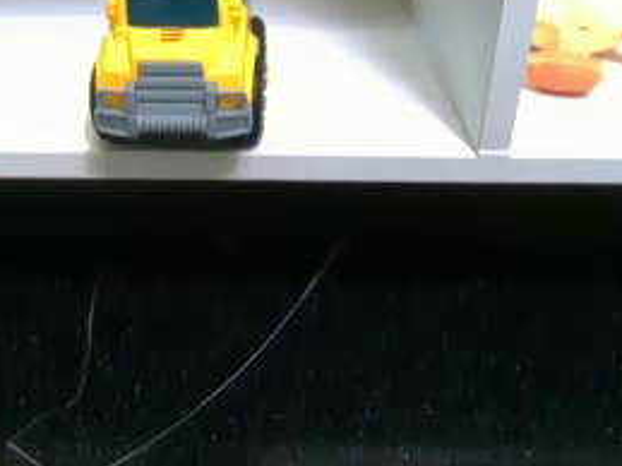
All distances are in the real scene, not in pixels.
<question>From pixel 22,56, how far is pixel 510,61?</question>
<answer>224 mm</answer>
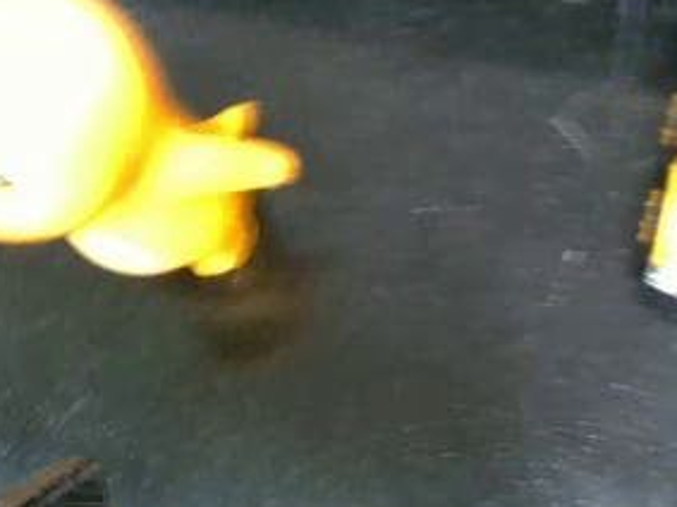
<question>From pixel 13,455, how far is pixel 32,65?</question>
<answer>167 mm</answer>
